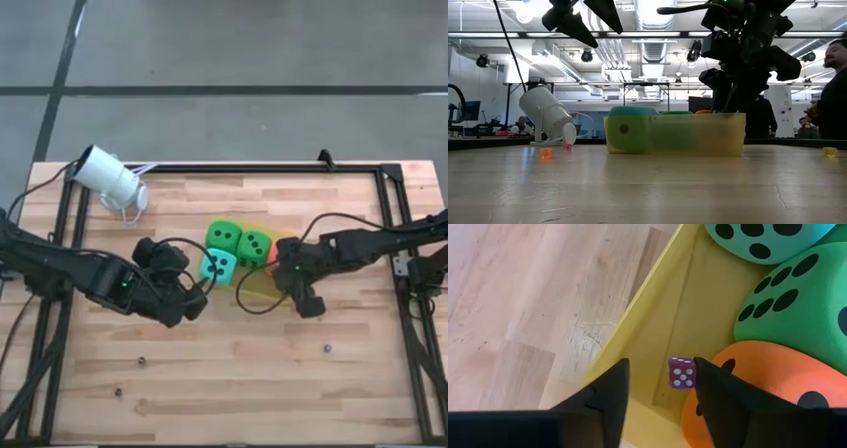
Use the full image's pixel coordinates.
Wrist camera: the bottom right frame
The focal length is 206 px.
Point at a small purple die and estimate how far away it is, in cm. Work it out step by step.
Location: (682, 373)
Endpoints: (681, 357), (681, 389)
Span in pixels = 389 − 357 = 32 px
Physical span ≈ 1.6 cm
Depth = focal length × physical span ÷ span in pixels = 206 × 1.6 ÷ 32 = 10.3 cm
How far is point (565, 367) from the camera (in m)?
0.167
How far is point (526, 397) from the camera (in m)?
0.161
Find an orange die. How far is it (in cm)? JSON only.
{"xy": [772, 379], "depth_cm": 10.2}
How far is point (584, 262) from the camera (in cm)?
17.9
